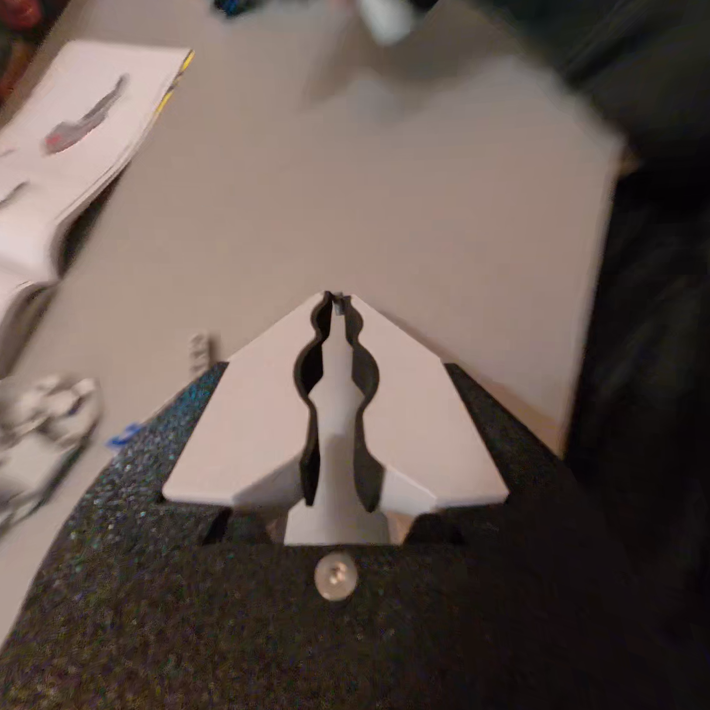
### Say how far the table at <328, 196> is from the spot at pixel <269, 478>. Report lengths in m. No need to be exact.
0.17 m

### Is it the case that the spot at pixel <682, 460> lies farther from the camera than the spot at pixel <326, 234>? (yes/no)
no

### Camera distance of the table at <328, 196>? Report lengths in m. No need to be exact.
0.19 m

